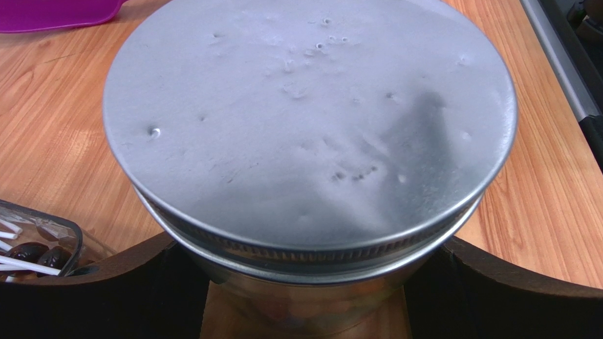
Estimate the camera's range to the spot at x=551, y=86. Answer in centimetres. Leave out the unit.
19.9
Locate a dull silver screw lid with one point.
x=309, y=121
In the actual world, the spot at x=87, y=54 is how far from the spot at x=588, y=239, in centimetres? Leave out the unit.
33.1
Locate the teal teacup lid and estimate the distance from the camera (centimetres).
not found
